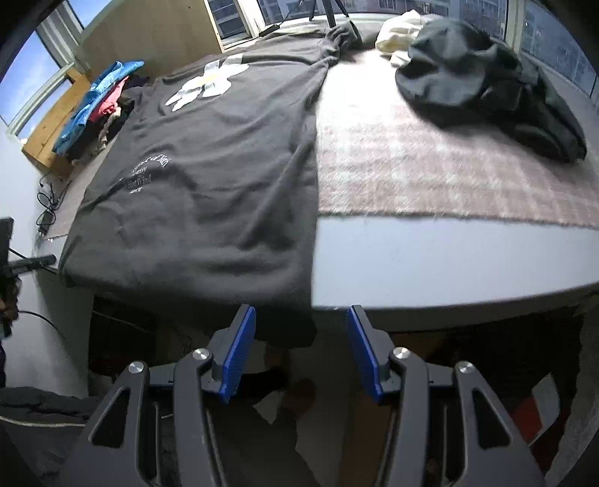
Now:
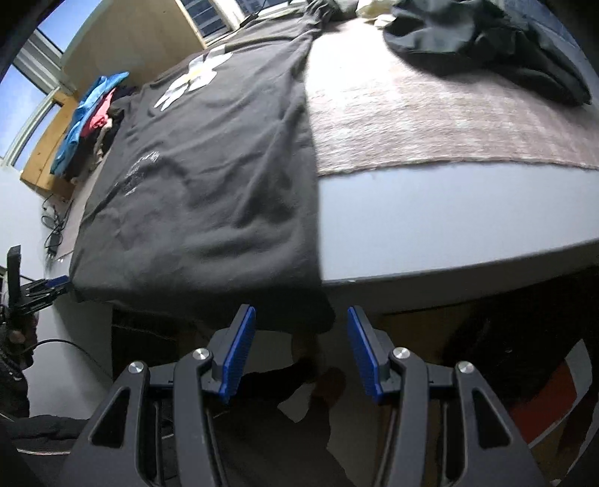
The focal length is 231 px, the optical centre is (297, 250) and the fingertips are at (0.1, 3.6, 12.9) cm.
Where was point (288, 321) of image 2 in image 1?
[278, 334]
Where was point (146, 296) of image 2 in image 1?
[145, 296]
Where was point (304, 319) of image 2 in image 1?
[291, 334]
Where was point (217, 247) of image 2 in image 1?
[222, 264]
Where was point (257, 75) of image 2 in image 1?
[271, 98]
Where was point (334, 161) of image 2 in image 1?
[333, 202]
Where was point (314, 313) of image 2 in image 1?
[300, 330]
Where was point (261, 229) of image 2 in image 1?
[263, 254]
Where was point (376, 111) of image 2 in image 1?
[377, 157]
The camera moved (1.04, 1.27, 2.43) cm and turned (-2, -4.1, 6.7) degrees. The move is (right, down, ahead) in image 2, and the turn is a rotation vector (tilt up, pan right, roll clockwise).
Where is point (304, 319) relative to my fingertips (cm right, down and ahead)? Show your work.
In image 1: (291, 334)
Lens distortion: small
Without the rotation = (291, 334) rotated by (2, 4.1, -6.7) degrees = (317, 324)
Disparity in x = 317 − 304 = 13 px
Pixels from centre = 317 − 297 = 20 px
Depth = (focal length × move right − pixels from centre × move ahead) ÷ disparity = (231 × 1.04 − 20 × 2.43) ÷ 13 = (240.24 − 48.6) ÷ 13 = 191.64 ÷ 13 = 14.7 cm
Right of the camera ≈ 0.4 cm
Down from the camera ≈ 4.6 cm
Offset = (right, down, depth) − fingertips = (0.4, 4.6, 14.7) − (0.1, 3.6, 12.9) = (0.3, 1.0, 1.8) cm
Is that point where the fingertips would close? maybe
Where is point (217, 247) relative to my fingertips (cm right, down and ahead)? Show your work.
In image 1: (222, 264)
Lens distortion: small
Without the rotation = (222, 264) rotated by (2, 4.1, -6.7) degrees = (242, 263)
Disparity in x = 242 − 217 = 25 px
Pixels from centre = 242 − 297 = -55 px
Depth = (focal length × move right − pixels from centre × move ahead) ÷ disparity = (231 × 1.04 − (-55) × 2.43) ÷ 25 = (240.24 − (-133.65)) ÷ 25 = 373.89 ÷ 25 = 15.0 cm
Right of the camera ≈ -5.4 cm
Down from the camera ≈ -0.2 cm
Offset = (right, down, depth) − fingertips = (-5.4, -0.2, 15.0) − (0.1, 3.6, 12.9) = (-5.5, -3.8, 2.1) cm
Is that point where the fingertips would close? no
